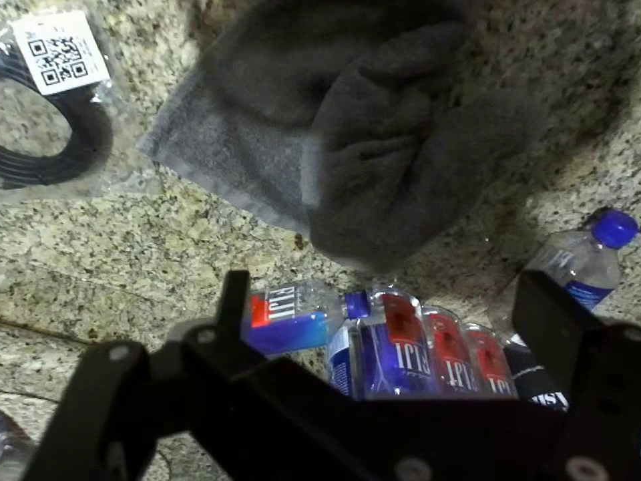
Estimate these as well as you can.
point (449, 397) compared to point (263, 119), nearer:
point (263, 119)
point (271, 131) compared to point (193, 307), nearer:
point (271, 131)
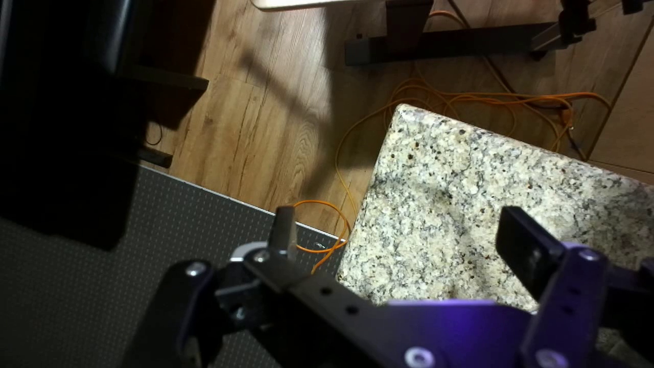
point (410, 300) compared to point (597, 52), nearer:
point (410, 300)
